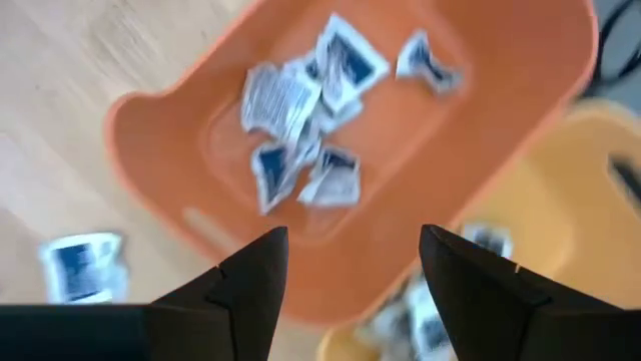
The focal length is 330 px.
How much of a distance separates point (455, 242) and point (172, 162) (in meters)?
0.15

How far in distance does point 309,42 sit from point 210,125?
8.2cm

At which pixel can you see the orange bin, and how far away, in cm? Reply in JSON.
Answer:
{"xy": [501, 119], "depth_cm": 17.7}

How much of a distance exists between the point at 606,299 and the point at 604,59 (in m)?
0.16

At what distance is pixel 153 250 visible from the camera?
0.694ft

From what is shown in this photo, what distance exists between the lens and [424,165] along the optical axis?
20.7cm

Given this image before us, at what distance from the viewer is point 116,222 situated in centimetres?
20.7

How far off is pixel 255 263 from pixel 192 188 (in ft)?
0.39

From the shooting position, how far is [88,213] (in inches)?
8.07

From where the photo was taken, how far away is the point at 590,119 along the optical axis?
0.521 feet

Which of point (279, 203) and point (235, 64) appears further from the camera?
point (279, 203)

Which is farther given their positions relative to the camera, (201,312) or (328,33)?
(328,33)

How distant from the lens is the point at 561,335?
5.0cm

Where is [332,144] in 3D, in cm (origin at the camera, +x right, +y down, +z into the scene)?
(0.7, -2.5, 21.2)

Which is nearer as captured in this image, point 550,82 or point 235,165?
point 550,82

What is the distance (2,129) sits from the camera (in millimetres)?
195

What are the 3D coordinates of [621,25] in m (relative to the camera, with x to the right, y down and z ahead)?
(0.206, -0.108, 0.222)

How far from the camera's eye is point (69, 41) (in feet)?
0.64
